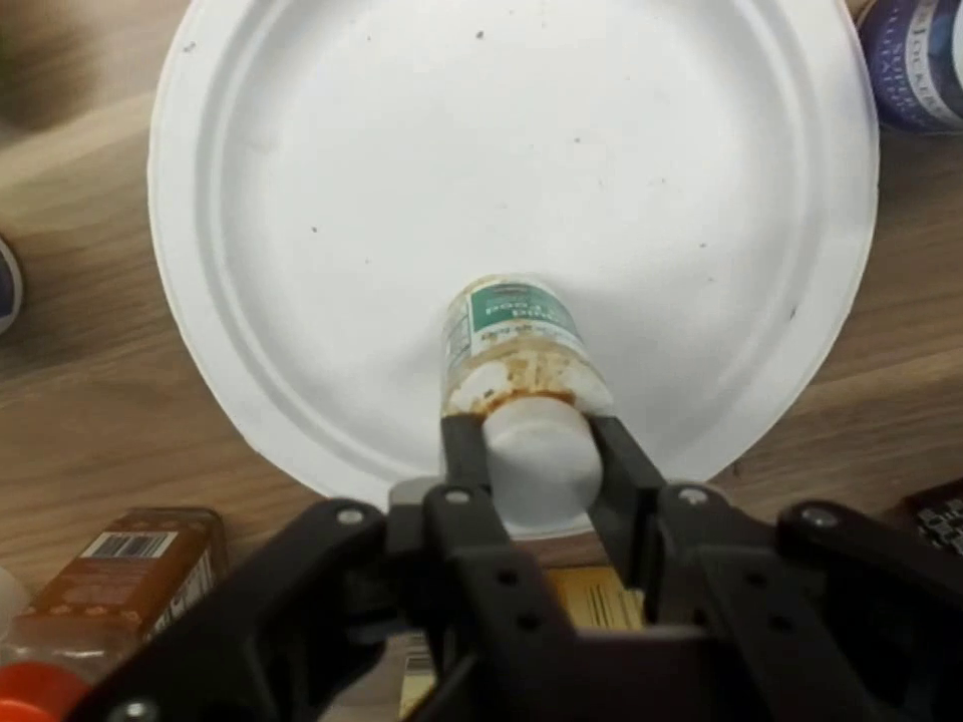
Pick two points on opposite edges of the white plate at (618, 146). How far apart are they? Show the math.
True size ~ 21.7 cm
Edge pixels: (157, 253), (866, 253)
Apparent size = 866 - 157 = 709 px
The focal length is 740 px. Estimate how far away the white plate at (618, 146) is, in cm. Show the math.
Distance = focal length * true size / apparent size = 740 * 21.7 / 709 = 22.6 cm
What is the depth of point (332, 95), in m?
0.235
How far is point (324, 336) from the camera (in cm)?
26.2
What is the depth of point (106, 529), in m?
0.277
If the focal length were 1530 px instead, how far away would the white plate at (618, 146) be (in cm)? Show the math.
Distance = focal length * true size / apparent size = 1530 * 21.7 / 709 = 46.8 cm
